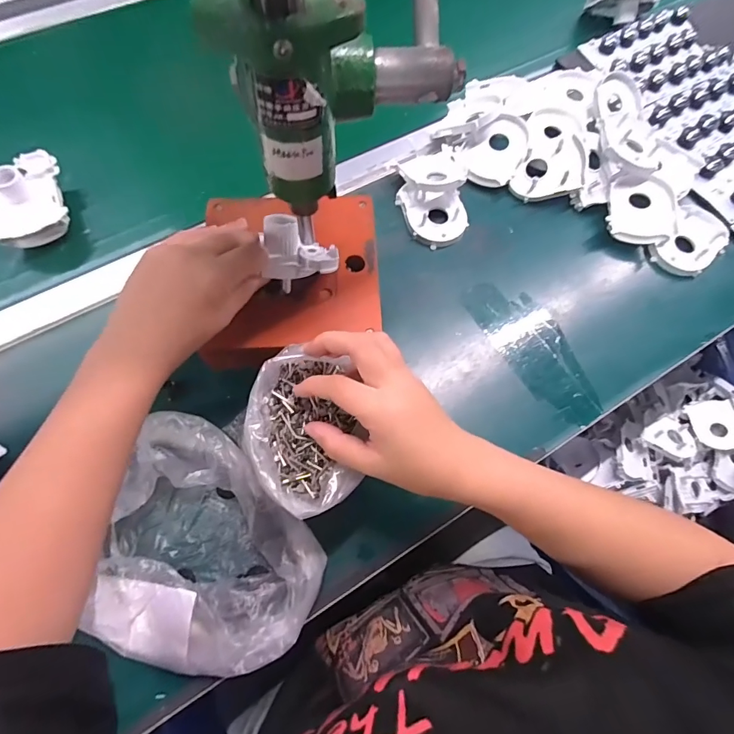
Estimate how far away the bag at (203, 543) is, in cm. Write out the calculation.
Edge pixels: (207, 420), (133, 660)
Real span ≈ 19.2 cm
Span in pixels = √((207 - 133)² + (660 - 420)²) = 251 px
Focal length ≈ 430 px
Distance from the camera = focal length · real span / span in pixels = 430 · 19.2 / 251 = 32.9 cm
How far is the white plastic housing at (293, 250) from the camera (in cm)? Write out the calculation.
Edge pixels: (288, 214), (288, 294)
Real span ≈ 6.4 cm
Span in pixels = 294 - 214 = 80 px
Distance from the camera = focal length · real span / span in pixels = 430 · 6.4 / 80 = 34.4 cm
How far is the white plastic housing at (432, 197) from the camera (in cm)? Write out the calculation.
Edge pixels: (443, 146), (443, 246)
Real span ≈ 11.1 cm
Span in pixels = 246 - 146 = 100 px
Distance from the camera = focal length · real span / span in pixels = 430 · 11.1 / 100 = 47.7 cm
